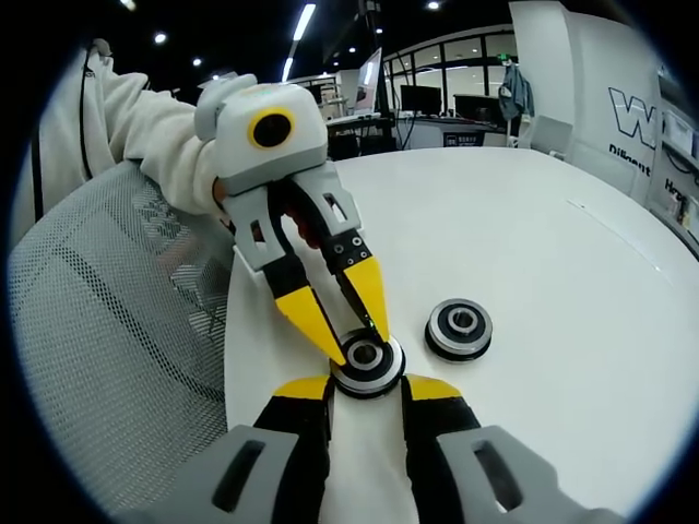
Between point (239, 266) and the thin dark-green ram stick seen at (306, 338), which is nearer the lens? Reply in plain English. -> I can't see the thin dark-green ram stick here.
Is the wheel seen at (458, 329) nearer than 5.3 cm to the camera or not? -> No
